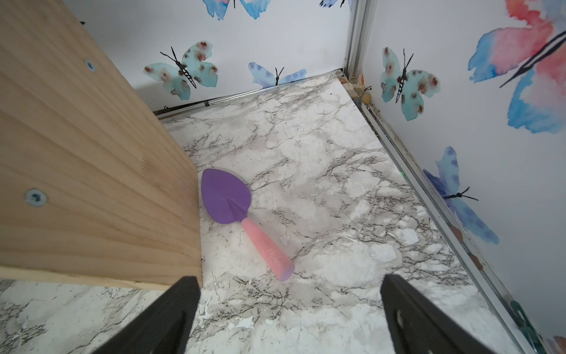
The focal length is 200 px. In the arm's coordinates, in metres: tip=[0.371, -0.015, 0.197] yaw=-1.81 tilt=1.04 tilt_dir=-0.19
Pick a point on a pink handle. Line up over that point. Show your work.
Pink handle: pixel (268, 250)
Where the gripper would land: (296, 305)
Gap right in the image ≈ -0.034 m
Gap up in the image ≈ 0.056 m
Image right, in the arm's axes = (cos(yaw), sin(yaw)) = (cos(-1.81), sin(-1.81)) = (-0.237, -0.972)
Image up, in the arm's axes = (-sin(yaw), cos(yaw)) = (0.972, -0.237)
Move = gap right * image right + gap up * image up = -0.034 * (-0.237, -0.972) + 0.056 * (0.972, -0.237) = (0.062, 0.020) m
Target = tip + move = (0.371, -0.015) + (0.062, 0.020) = (0.433, 0.005) m
Distance to move = sqrt(0.062^2 + 0.020^2) = 0.065 m
Lined up before the move (within 0.02 m)? 0.065 >= 0.02, so no
